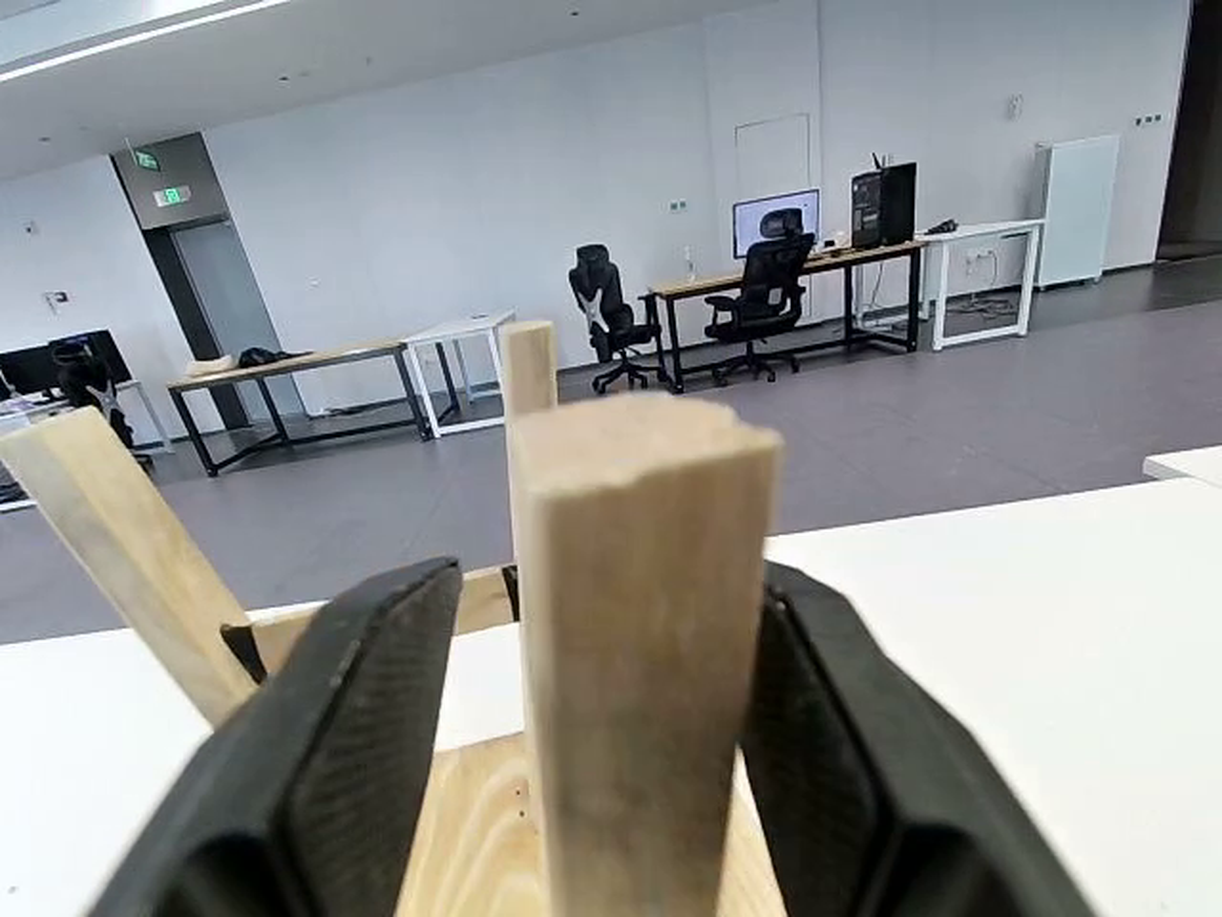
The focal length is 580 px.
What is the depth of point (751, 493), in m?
0.06
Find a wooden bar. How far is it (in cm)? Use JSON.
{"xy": [642, 497], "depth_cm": 6.2}
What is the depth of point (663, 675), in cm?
7.0
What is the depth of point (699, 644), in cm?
6.9
